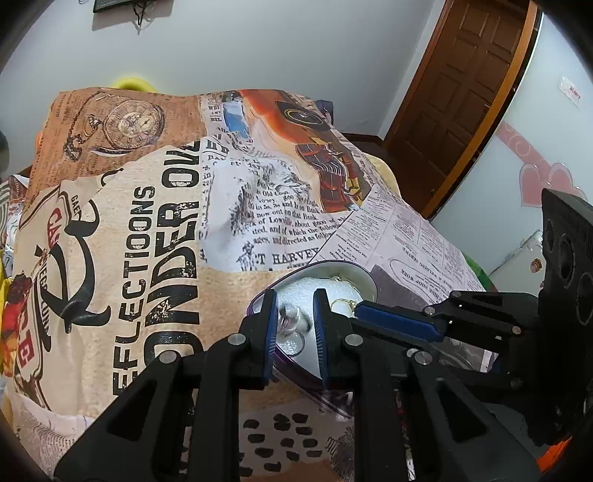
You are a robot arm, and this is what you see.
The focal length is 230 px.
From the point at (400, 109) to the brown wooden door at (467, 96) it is 68.8 cm.
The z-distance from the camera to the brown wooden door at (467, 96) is 108.7 cm.
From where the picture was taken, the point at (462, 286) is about 23.5 cm away.
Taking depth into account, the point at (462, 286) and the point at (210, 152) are 35.6 cm apart.
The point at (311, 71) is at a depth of 117.9 cm.
